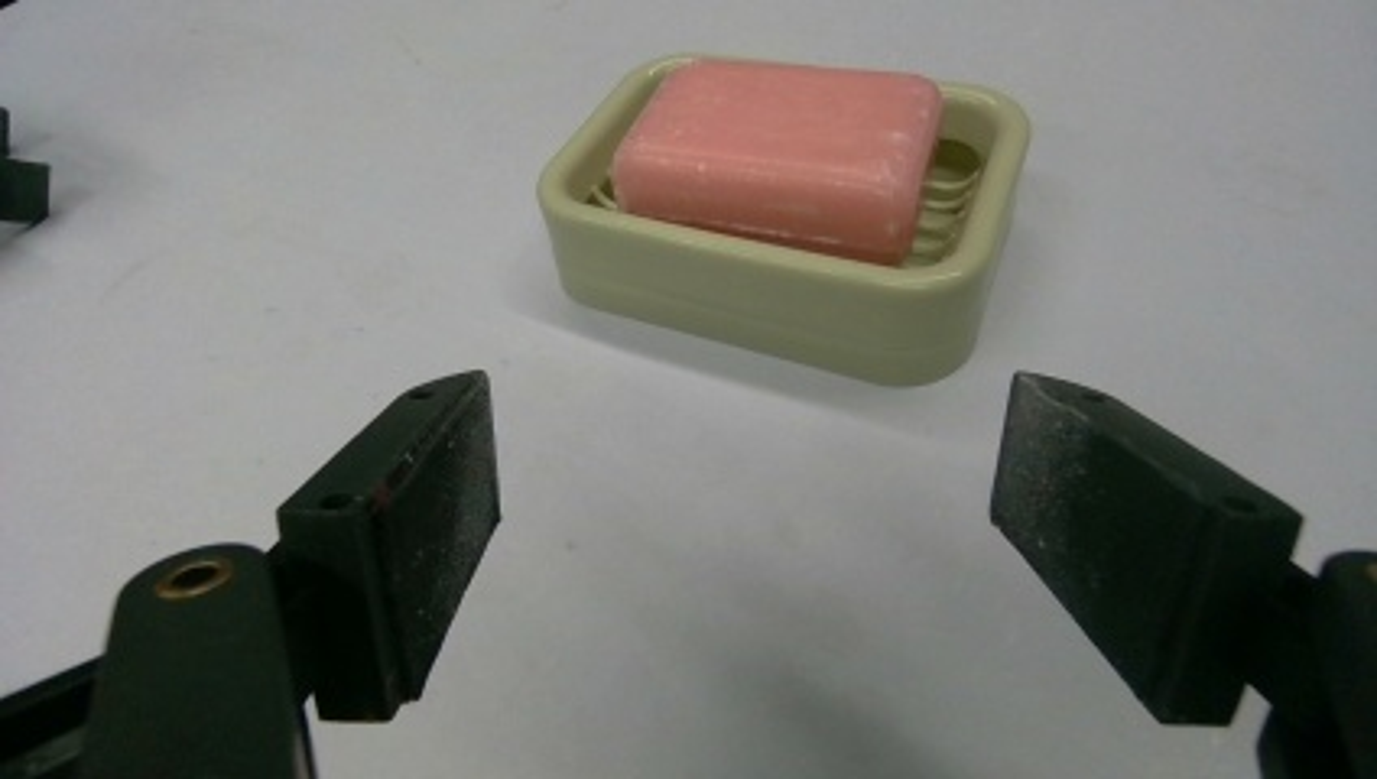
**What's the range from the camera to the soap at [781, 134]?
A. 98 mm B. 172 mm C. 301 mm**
B. 172 mm

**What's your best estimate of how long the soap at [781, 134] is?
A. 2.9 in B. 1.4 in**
A. 2.9 in

